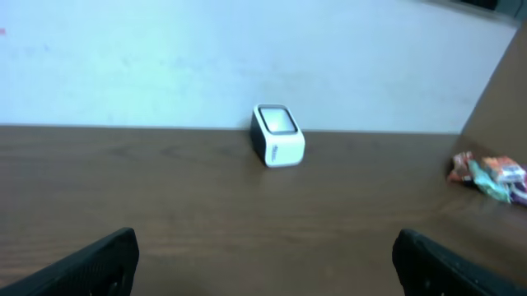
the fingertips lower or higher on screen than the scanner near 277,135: Lower.
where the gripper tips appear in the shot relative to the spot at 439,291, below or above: Above.
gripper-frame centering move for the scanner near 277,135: Right: 2 centimetres, down: 13 centimetres.
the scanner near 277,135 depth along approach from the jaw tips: 40 centimetres.
